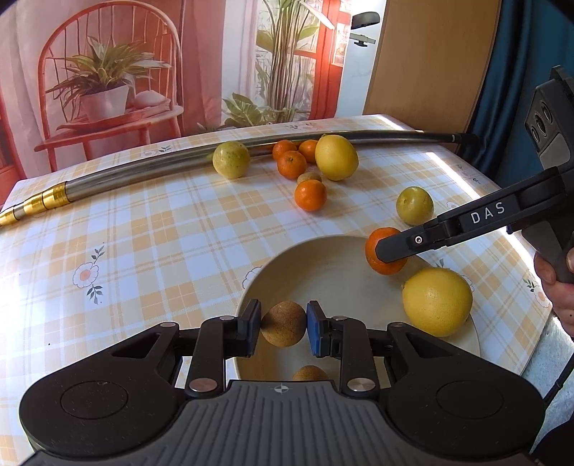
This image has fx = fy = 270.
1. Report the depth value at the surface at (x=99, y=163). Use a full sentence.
The surface at (x=99, y=163) lies at roughly 35.4 cm from the camera.
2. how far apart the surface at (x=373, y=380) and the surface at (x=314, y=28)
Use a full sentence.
The real-world distance between the surface at (x=373, y=380) and the surface at (x=314, y=28) is approximately 84.3 cm.
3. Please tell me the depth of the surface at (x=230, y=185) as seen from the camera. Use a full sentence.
In camera coordinates, the surface at (x=230, y=185) has a depth of 32.3 cm.
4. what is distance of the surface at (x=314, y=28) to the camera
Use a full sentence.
The surface at (x=314, y=28) sits 58.9 cm from the camera.
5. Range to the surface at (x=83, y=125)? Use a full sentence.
The surface at (x=83, y=125) lies at roughly 53.2 cm from the camera.
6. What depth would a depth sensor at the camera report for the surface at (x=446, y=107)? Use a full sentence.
As far as I can tell, the surface at (x=446, y=107) is 57.6 cm from the camera.
